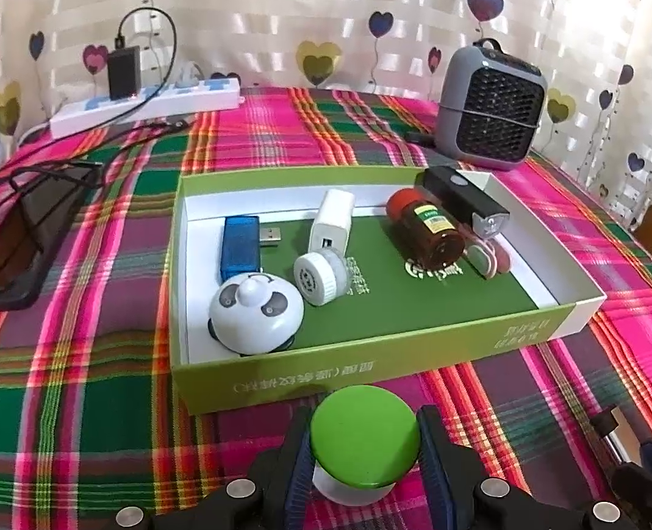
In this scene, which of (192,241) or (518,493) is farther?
(192,241)

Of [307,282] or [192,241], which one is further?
[192,241]

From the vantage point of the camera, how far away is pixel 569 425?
154 millimetres

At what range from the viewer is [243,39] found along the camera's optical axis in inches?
18.31

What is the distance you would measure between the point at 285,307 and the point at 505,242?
19.3 centimetres

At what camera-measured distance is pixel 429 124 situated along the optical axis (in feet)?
1.578

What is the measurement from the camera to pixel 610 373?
0.599ft

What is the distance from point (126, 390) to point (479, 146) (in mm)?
373

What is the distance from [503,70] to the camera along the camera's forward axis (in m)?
0.309

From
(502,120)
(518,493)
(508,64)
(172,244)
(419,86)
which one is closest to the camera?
(518,493)

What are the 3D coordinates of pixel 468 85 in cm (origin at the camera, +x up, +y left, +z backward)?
(18.1, -13.2, -32.1)

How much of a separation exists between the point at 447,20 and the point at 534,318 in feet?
1.797

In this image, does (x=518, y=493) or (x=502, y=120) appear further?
(x=502, y=120)

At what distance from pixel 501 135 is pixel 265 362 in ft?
1.139

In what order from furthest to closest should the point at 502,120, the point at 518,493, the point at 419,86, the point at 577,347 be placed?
1. the point at 419,86
2. the point at 502,120
3. the point at 577,347
4. the point at 518,493

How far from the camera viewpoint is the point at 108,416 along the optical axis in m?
0.138

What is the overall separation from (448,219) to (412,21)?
447 mm

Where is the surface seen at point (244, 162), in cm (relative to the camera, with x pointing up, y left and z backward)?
(9.1, 7.2, -31.8)

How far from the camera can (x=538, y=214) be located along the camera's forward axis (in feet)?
1.045

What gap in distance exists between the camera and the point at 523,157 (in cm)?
37.0

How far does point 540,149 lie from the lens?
683 millimetres

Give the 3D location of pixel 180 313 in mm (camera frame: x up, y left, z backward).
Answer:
(-20, 66, -161)

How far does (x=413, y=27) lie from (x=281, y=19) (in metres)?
0.201
